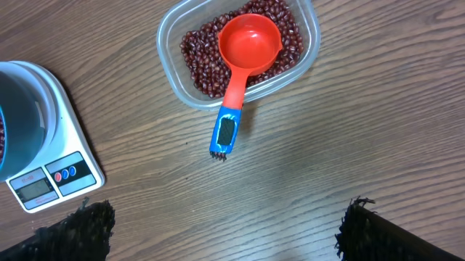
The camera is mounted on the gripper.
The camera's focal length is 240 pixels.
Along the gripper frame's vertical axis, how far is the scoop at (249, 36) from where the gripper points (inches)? For the arm to point straight at the scoop at (249, 36), its up/down shift in gripper coordinates is 2.2 in up.
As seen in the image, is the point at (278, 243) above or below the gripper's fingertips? The point at (278, 243) appears below the gripper's fingertips in the image.
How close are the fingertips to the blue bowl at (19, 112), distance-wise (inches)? It's 12.2 in.
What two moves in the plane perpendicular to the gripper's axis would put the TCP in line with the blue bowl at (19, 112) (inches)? Shift 9.8 in to the left and 1.0 in down.
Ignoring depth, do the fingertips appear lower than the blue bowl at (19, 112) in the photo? Yes.
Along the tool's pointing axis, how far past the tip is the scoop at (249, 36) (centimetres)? Roughly 21.5 cm.
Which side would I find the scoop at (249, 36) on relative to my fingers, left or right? Right for the scoop at (249, 36).
